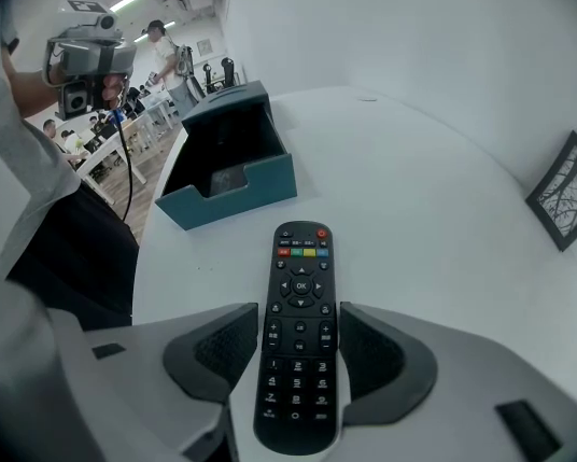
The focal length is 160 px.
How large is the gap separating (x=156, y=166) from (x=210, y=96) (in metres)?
2.672

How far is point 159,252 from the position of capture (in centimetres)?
15.7

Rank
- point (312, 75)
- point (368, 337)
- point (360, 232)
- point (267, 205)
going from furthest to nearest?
point (312, 75) > point (267, 205) > point (360, 232) > point (368, 337)

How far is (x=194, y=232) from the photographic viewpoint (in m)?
0.165

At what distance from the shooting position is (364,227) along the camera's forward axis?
0.140 meters

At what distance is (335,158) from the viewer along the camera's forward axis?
200 mm

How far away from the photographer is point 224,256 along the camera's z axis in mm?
144

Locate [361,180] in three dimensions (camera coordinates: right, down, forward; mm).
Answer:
(83, -58, 172)

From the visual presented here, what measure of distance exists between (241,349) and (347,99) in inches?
20.88

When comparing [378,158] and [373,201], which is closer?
[373,201]

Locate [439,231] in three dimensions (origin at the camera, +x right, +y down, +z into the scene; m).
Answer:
(0.147, 0.001, 0.123)

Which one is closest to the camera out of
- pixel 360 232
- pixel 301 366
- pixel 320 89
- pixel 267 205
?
pixel 301 366

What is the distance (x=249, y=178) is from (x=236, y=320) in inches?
4.36

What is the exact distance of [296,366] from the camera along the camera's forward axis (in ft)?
0.320

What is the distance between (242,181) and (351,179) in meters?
0.135

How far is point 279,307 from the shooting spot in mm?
109

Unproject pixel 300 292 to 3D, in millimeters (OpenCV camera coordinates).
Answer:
(8, 40, 103)

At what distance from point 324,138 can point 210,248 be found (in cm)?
22.7

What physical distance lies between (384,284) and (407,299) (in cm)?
2.1

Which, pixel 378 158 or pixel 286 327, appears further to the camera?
pixel 378 158

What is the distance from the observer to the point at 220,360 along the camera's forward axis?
0.066 meters

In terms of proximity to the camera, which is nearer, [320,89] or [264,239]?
[264,239]

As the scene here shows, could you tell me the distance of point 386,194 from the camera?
6.13 inches
